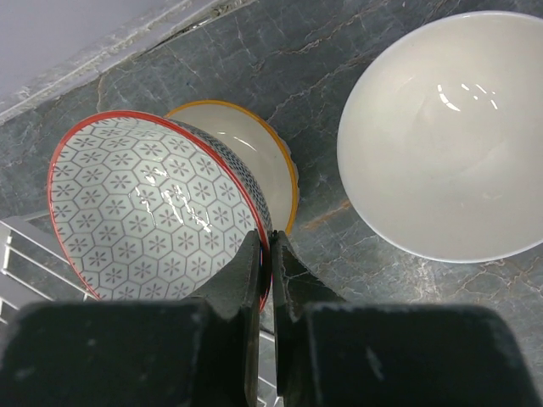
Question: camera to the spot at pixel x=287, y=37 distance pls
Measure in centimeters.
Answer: 22.8

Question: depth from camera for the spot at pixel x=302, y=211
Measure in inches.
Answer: 9.9

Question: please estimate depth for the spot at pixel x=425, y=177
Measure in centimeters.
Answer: 18.7

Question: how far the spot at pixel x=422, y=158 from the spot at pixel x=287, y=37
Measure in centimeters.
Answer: 12.3

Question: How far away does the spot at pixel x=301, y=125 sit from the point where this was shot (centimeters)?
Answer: 23.8

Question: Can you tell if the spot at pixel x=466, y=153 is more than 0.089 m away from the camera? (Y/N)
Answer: Y

